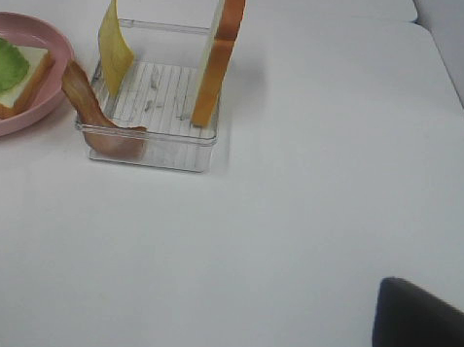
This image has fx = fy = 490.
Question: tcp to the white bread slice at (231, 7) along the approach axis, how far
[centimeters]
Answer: 34.6 cm

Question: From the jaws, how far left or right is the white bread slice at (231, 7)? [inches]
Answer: Right by 2.0 in

